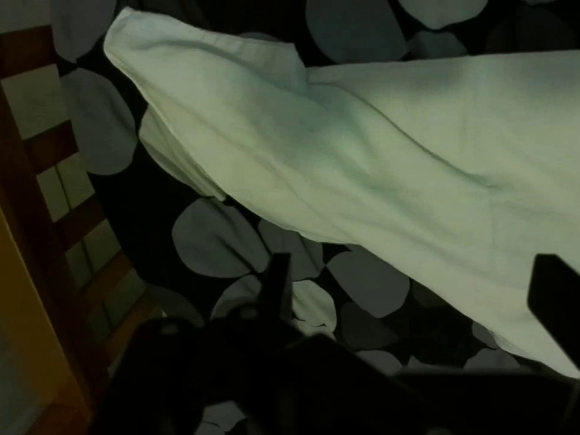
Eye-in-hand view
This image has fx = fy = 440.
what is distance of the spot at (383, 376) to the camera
roughly 85 mm

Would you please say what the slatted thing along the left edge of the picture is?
A wooden frame with slats

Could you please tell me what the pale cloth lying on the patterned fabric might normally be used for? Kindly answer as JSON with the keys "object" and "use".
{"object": "pale cloth, possibly a towel", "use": "drying or wiping things"}

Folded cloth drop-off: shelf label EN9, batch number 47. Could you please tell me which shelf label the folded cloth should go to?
The folded cloth should go to the shelf labelled EN9.

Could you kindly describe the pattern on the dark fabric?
It has large grey, rounded, petal-like shapes on a black background.

